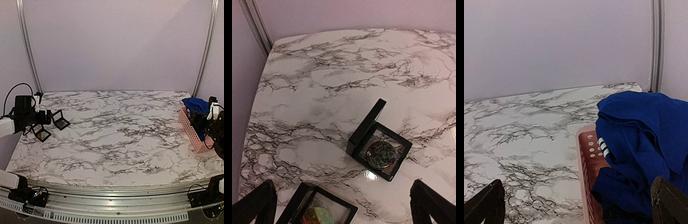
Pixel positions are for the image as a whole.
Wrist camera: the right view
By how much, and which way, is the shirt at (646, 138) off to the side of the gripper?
right 8.7 centimetres

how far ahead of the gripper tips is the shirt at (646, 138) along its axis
10.0 centimetres

